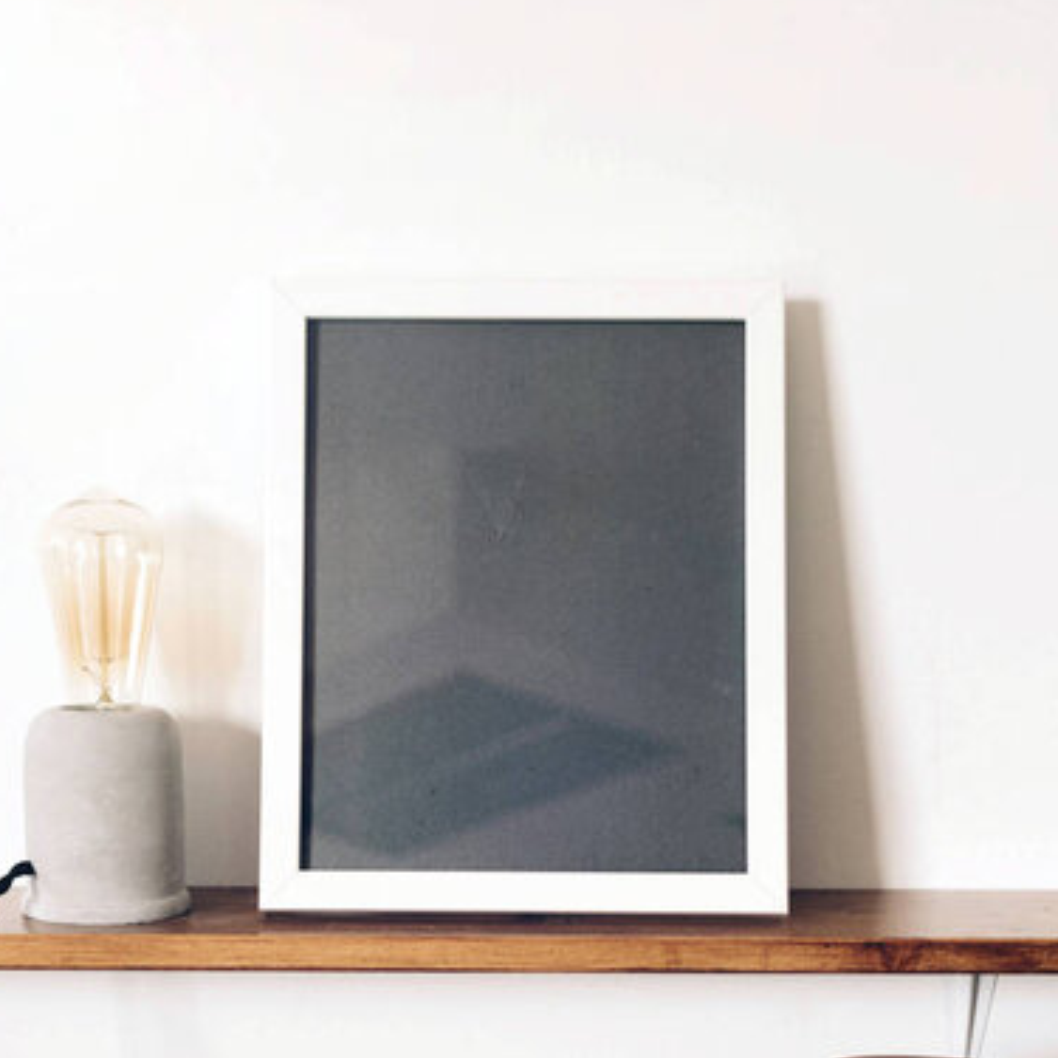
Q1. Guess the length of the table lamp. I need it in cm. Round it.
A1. approx. 22 centimetres

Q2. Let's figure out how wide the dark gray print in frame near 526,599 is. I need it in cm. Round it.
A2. approx. 23 centimetres

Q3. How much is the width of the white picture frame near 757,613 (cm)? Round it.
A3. approx. 27 centimetres

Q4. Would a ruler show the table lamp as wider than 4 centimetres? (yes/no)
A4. yes

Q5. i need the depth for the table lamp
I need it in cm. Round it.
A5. approx. 110 centimetres

